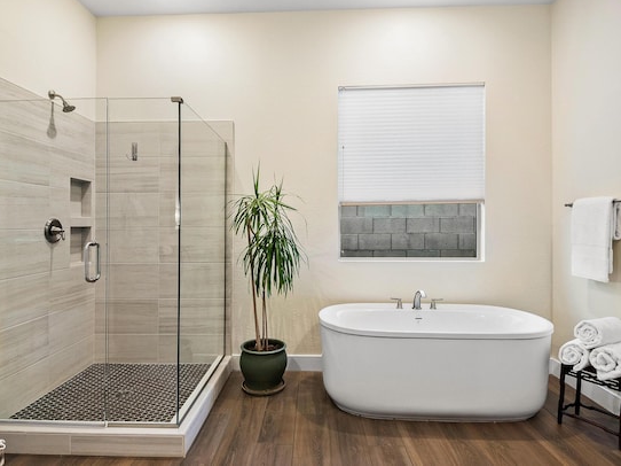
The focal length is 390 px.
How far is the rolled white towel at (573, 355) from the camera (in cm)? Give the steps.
Edges: (574, 338), (574, 371)
True span: about 18.1 cm
Span in the image = 371 - 338 = 33 px
Distance from the camera = focal length * true span / span in the image = 390 * 18.1 / 33 = 213.9 cm
